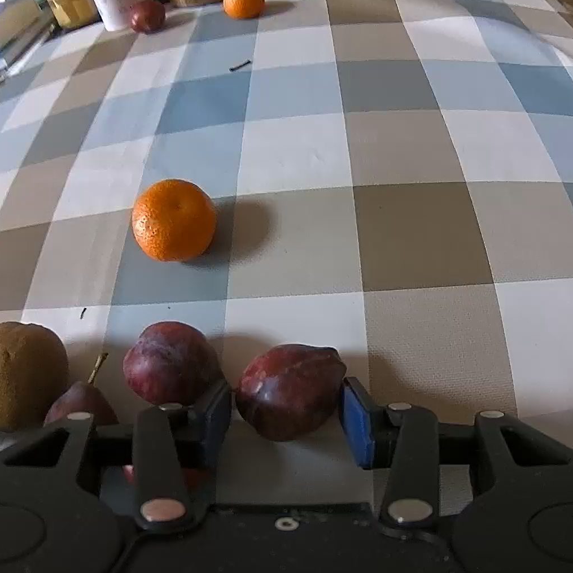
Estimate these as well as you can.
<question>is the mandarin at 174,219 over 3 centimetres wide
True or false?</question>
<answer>True.</answer>
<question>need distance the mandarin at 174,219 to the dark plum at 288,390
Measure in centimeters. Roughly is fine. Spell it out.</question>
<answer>Eleven centimetres.</answer>
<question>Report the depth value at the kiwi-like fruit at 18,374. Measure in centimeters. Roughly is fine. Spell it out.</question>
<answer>Sixteen centimetres.</answer>
